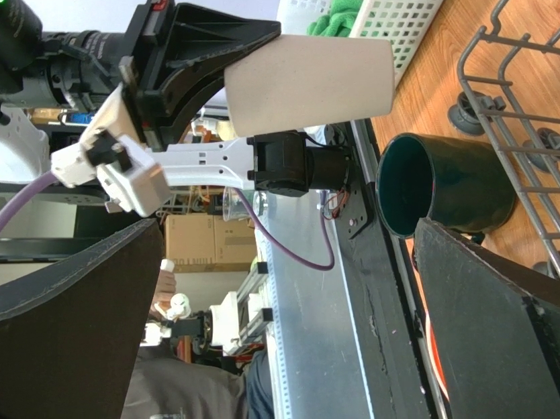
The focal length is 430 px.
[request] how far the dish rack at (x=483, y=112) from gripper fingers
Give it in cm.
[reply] 18.1 cm
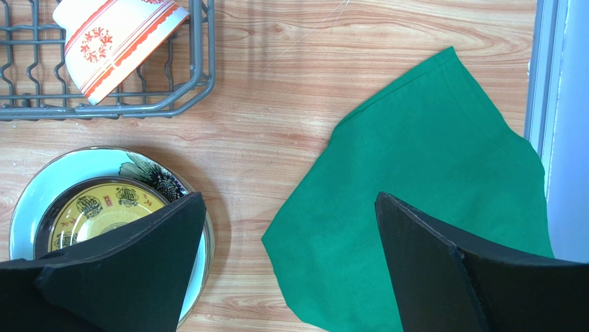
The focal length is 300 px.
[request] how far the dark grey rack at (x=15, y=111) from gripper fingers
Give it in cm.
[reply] 23.1 cm
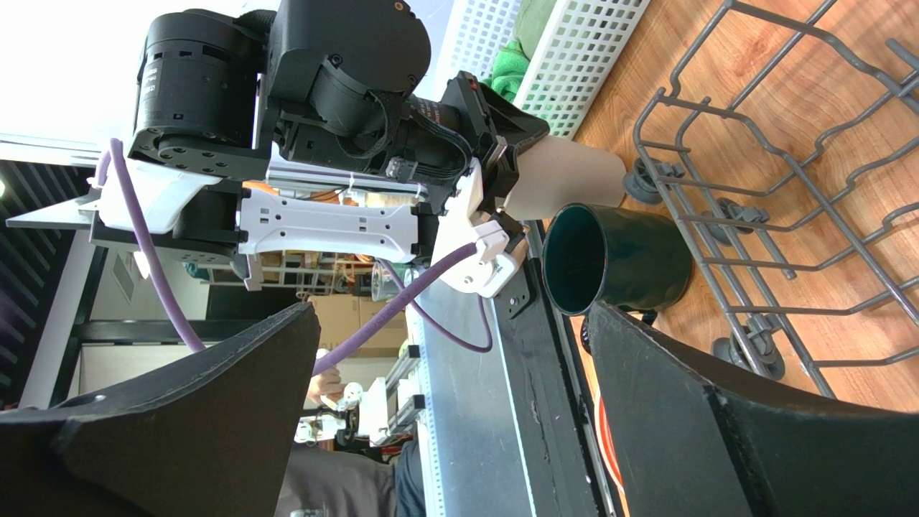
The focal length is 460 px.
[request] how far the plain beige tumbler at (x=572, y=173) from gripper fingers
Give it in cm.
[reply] 27.9 cm
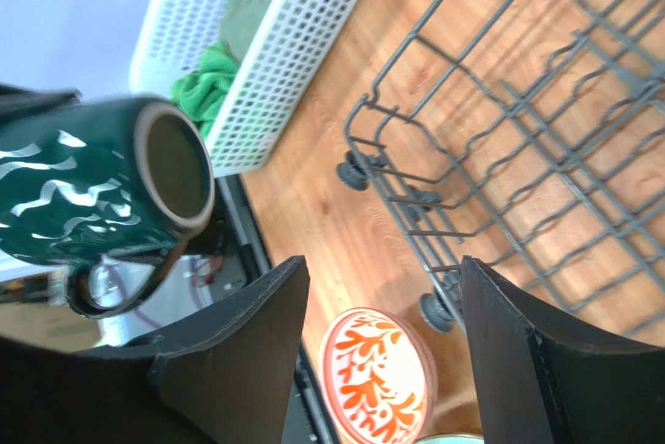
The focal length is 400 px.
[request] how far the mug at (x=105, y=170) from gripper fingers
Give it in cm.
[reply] 14.6 cm
